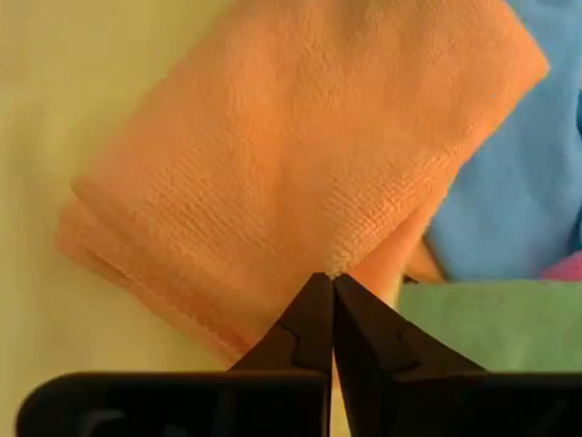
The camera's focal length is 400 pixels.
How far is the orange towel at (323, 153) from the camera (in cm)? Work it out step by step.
True size: about 9.3 cm
Opposite edges: (184, 58), (426, 224)
Size in pixels = sqrt((426 - 184)^2 + (224 - 58)^2) = 293 px
Depth = focal length * true size / size in pixels = 400 * 9.3 / 293 = 12.7 cm
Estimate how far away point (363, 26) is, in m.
0.130
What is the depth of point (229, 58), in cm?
11.8
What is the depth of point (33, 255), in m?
0.122
